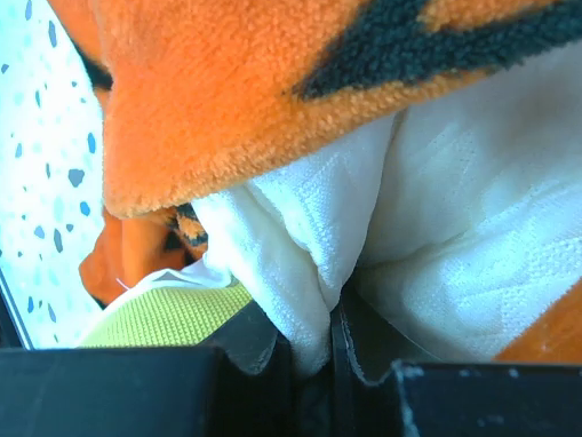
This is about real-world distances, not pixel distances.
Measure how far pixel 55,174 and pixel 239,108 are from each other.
348 mm.
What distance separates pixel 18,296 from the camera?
452 mm.
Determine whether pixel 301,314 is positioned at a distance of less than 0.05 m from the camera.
No.
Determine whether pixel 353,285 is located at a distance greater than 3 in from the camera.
Yes.
